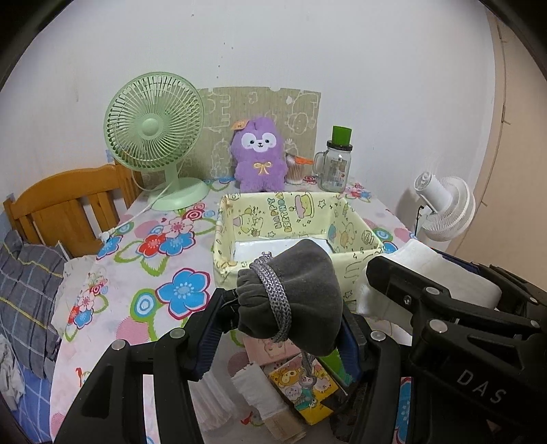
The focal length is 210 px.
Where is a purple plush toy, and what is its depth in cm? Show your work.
Position in the image: (257, 145)
Edge pixels: (235, 159), (282, 152)
Span in pixels = sqrt((282 - 235)^2 + (159 - 152)^2) = 48 px
True span ≈ 12.3 cm
Distance from the camera = focal length * true span / span in pixels = 210 * 12.3 / 48 = 53.8 cm
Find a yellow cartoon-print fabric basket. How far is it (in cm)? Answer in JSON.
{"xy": [248, 216], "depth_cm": 33.3}
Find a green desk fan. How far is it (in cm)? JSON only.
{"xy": [154, 118], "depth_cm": 29.5}
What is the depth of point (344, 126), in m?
0.591
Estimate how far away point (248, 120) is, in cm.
51.3
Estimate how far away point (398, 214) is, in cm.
86.1
